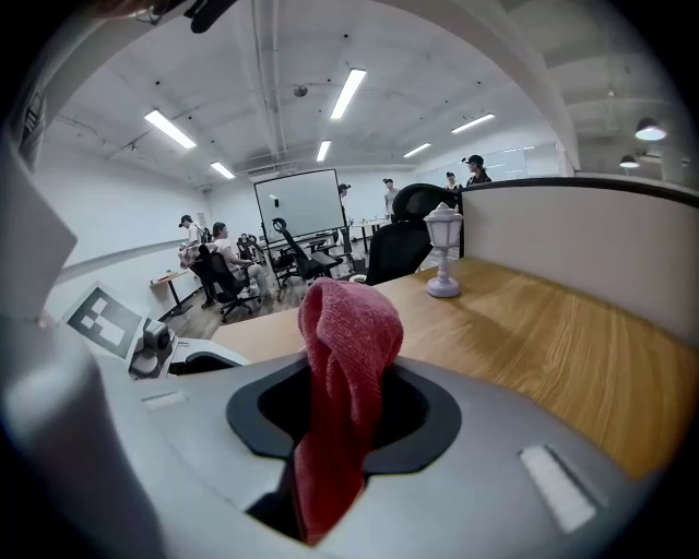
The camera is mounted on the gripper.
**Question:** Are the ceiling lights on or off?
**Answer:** On

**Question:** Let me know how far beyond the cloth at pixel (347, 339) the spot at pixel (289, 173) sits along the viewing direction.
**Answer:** My estimate is 4.64 m.

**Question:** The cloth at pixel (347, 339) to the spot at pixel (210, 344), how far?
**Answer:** It comes to 0.20 m.

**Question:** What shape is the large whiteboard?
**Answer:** The whiteboard is rectangular.

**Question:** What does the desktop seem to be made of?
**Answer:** The desktop seems to be made of wood or a wood-look laminate.

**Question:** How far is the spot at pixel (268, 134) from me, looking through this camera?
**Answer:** It's about 3.03 m away.

